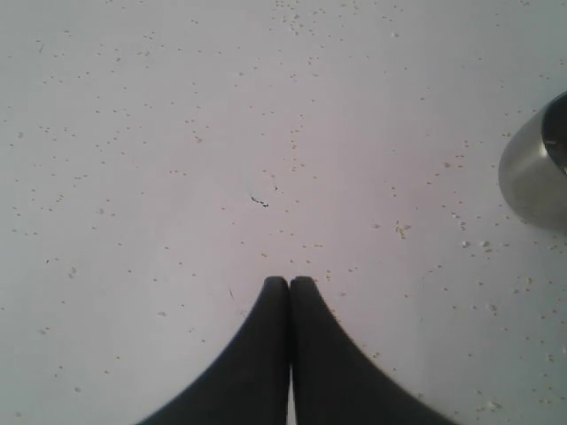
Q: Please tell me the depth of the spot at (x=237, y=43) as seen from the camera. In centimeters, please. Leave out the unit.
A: 39
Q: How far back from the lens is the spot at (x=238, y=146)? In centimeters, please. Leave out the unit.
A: 36
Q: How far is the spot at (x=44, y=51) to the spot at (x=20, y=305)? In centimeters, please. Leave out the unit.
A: 24
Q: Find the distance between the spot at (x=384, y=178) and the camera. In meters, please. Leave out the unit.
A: 0.33
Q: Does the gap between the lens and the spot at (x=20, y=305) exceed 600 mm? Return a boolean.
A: False
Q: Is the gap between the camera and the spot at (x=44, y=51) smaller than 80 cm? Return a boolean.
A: True
